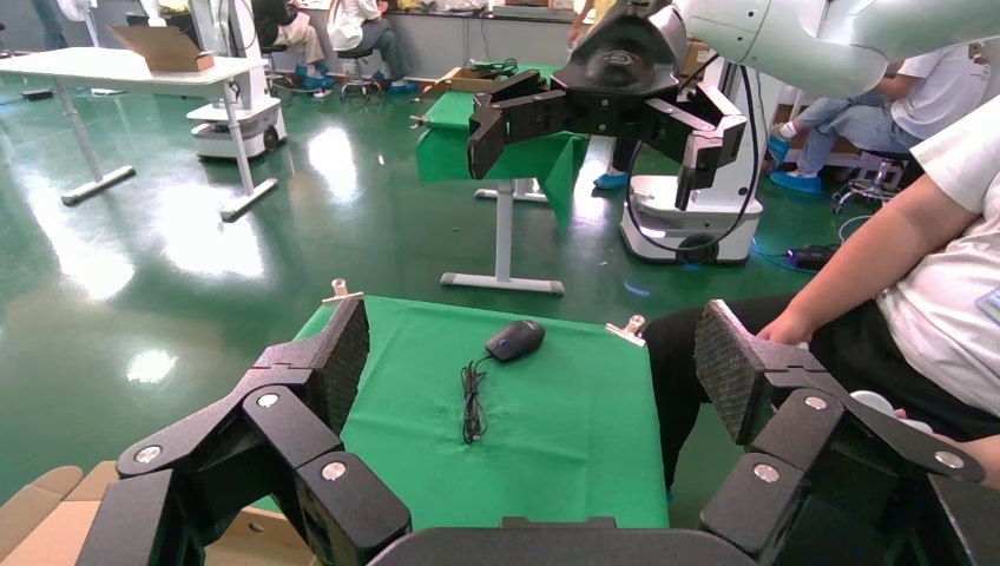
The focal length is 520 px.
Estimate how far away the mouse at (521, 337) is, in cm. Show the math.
Physical size ≈ 9.6 cm
Endpoints: (490, 353), (542, 327)
Size in the image = √((542 - 490)² + (353 - 327)²) = 58 px
Distance = focal length · physical size / size in the image = 520 · 9.6 / 58 = 86.1 cm
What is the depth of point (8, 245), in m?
2.33
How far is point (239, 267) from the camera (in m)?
2.29
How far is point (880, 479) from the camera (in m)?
0.10
